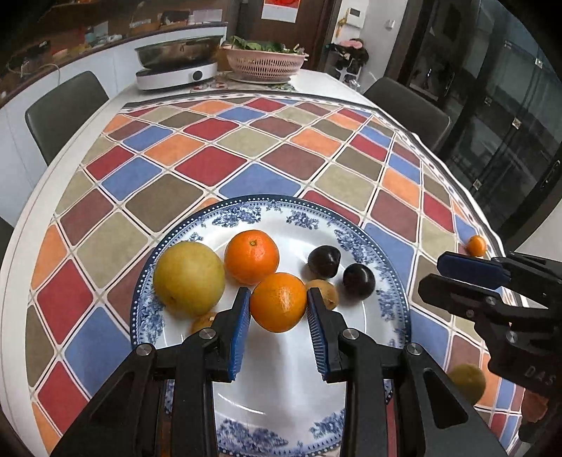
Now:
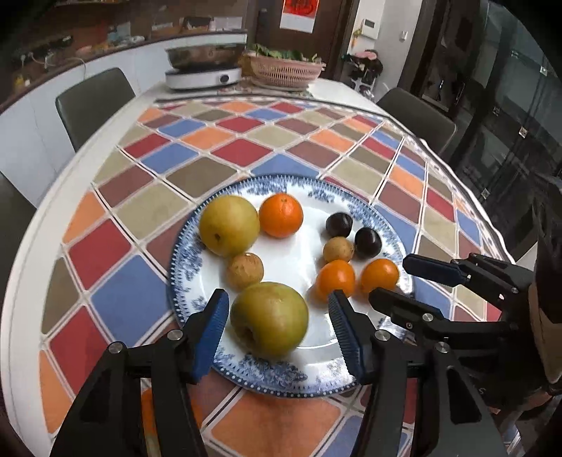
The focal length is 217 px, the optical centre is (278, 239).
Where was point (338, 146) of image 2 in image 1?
[323, 149]
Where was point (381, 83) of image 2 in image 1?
[368, 72]
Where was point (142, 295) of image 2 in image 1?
[111, 354]
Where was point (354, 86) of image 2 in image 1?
[339, 76]
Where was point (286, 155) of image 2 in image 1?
[263, 165]
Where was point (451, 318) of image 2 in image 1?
[449, 351]
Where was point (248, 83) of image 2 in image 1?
[225, 78]
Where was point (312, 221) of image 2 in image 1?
[292, 256]
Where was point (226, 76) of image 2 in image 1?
[199, 73]
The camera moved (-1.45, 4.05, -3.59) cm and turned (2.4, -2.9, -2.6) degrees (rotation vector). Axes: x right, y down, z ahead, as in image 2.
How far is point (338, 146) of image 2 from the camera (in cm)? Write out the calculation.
Match in image 1: (323, 149)
Lens distortion: too large to triangulate
Estimated depth ≈ 34.1 cm
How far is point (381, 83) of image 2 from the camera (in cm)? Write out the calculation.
Match in image 1: (368, 72)
Lens distortion: too large to triangulate
Estimated depth ≈ 144.6 cm
